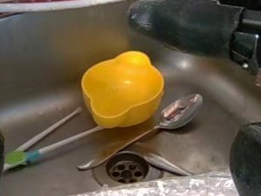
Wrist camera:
Q: Distance from camera to the surface at (50, 72): does it exceed 70 centimeters?
A: No
Q: Can you tell how far the surface at (122, 2) is from the camera?
A: The surface at (122, 2) is at a depth of 47.3 centimeters.
Q: Tell me: the surface at (205, 92) or the surface at (116, 172), which is nearer the camera?
A: When the surface at (205, 92) and the surface at (116, 172) are compared by distance to the camera, the closer is the surface at (116, 172).
Q: I want to know how far the surface at (157, 176) is from the camera.
A: From the viewpoint of this photo, the surface at (157, 176) is 42.3 centimeters away.
Q: Give me the depth of the surface at (138, 126).
A: The distance between the camera and the surface at (138, 126) comes out to 48.2 centimeters.
Q: Determine the distance from the surface at (155, 143) to the surface at (116, 172).
A: distance from the surface at (155, 143) to the surface at (116, 172) is roughly 7.0 centimeters
